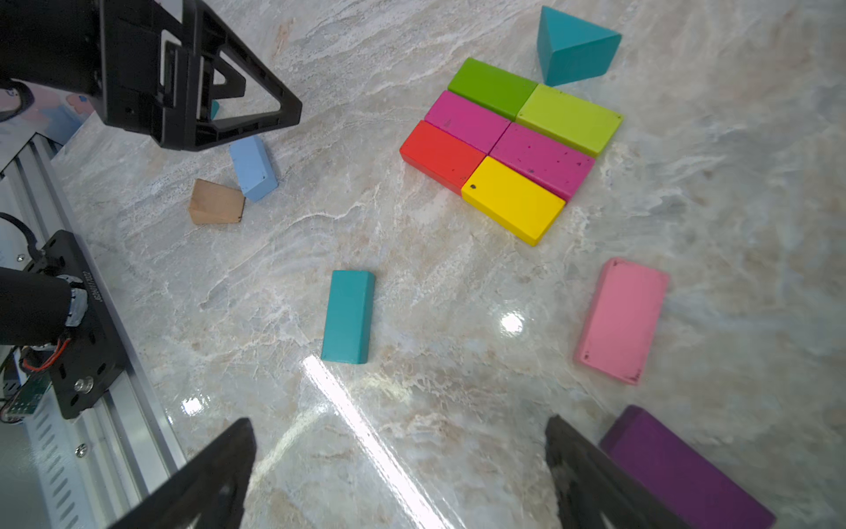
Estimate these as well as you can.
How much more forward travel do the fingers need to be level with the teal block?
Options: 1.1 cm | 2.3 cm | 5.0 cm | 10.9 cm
10.9 cm
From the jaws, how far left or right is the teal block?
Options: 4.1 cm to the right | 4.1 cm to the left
4.1 cm to the left
